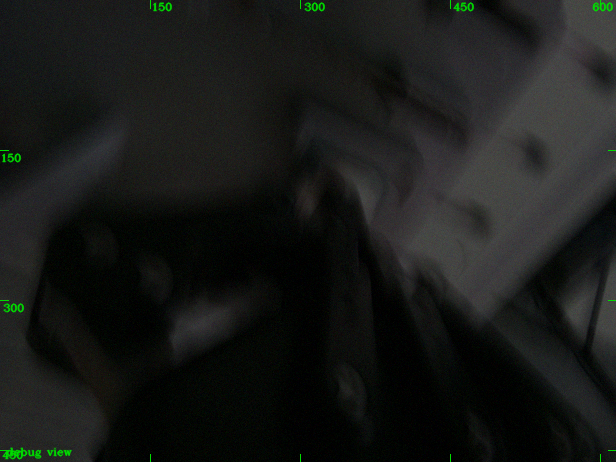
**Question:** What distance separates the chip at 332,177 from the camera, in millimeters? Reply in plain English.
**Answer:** That's 165 mm.

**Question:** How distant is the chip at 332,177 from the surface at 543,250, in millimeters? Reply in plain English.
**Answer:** I get 128 mm.

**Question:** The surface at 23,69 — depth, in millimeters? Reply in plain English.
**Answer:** Roughly 159 mm from the viewpoint.

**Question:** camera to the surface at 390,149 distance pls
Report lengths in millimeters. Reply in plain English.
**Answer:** Close to 161 mm.

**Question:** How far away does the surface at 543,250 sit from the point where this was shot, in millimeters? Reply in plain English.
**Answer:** Close to 204 mm.

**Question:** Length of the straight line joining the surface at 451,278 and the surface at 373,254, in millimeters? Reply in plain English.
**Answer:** Roughly 116 mm in a straight line.

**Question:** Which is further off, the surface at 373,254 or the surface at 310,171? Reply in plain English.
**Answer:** The surface at 310,171 is more distant.

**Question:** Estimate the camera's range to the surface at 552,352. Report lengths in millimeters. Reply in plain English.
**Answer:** 1468 mm.

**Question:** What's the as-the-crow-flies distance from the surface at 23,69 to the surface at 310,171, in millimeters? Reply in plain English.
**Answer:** The distance is about 128 mm.

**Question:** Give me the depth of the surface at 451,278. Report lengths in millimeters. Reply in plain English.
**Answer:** Estimated at 217 mm.

